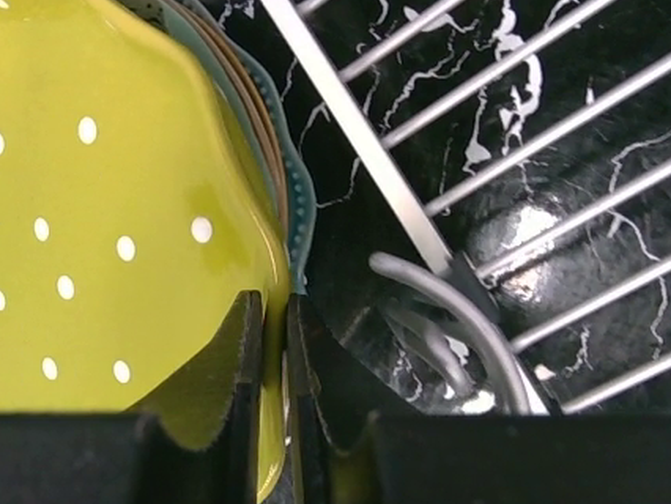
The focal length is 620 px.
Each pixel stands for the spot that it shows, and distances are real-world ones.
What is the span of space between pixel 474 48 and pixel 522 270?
0.262 feet

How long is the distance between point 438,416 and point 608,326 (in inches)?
8.22

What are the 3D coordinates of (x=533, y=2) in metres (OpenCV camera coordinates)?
(0.067, -0.085, 0.211)

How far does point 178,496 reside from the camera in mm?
47

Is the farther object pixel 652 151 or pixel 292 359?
pixel 652 151

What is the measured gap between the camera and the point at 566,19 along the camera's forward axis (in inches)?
7.86

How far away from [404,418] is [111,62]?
156 mm

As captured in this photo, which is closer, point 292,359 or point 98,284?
point 292,359

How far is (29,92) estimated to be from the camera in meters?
0.182

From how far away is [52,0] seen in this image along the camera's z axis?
0.540 ft

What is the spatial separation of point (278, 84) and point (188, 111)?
8.3 cm

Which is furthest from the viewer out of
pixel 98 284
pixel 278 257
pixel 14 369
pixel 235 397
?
pixel 14 369

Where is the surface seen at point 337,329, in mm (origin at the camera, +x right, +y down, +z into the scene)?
(1, 30, 244)

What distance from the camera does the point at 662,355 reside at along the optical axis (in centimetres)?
22.2

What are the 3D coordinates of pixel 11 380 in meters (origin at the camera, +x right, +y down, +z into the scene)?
(-0.115, 0.046, 0.211)

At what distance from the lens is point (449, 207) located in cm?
22.7

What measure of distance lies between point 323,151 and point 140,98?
0.085 m

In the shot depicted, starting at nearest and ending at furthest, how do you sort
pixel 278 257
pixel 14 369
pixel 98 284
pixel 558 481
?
pixel 558 481 → pixel 278 257 → pixel 98 284 → pixel 14 369

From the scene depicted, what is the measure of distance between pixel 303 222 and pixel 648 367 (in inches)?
5.09

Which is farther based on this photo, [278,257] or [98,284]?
[98,284]

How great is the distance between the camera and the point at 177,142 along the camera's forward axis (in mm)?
161

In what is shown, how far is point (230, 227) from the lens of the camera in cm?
15.7

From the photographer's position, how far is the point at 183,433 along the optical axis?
6.8 cm
